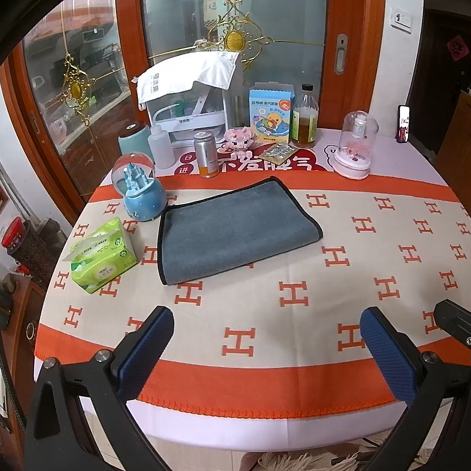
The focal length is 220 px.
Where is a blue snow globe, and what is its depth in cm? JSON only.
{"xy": [134, 179], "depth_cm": 39.1}
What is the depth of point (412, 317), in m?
0.32
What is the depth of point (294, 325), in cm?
32.3
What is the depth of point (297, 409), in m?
0.25
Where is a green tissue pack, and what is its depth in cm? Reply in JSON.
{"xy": [105, 254], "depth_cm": 32.9}
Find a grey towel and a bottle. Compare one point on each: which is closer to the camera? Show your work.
Grey towel: pixel (232, 229), depth ≈ 42.2 cm
Bottle: pixel (305, 107), depth ≈ 53.1 cm
Compare the depths: 42.2 < 53.1
Answer: grey towel
